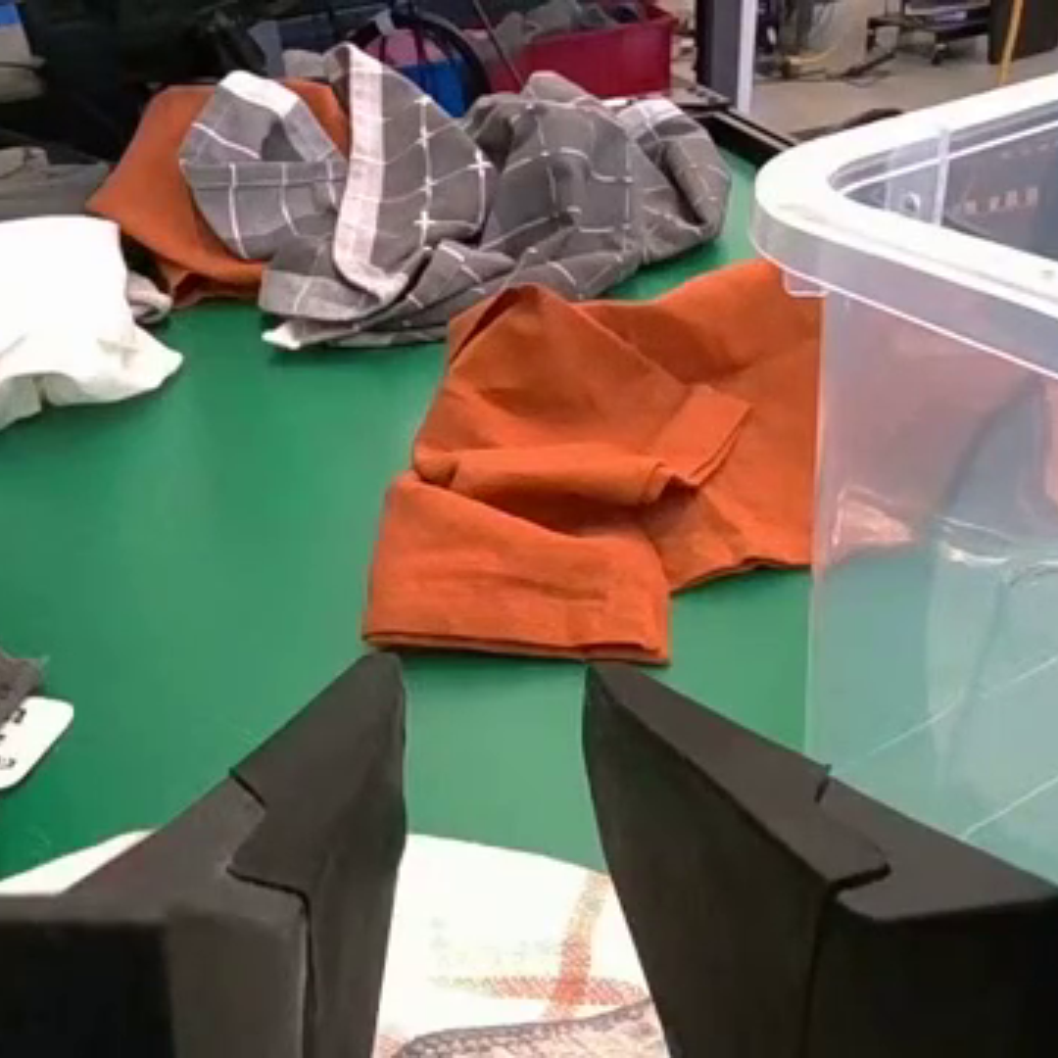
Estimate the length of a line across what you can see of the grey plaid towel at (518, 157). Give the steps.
Physical size ≈ 28.9 cm
Endpoints: (217, 233), (684, 116)
Size in pixels = √((684 - 217)² + (233 - 116)²) = 481 px
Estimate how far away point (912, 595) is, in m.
0.196
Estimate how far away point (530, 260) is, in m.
0.477
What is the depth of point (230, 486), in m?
0.394
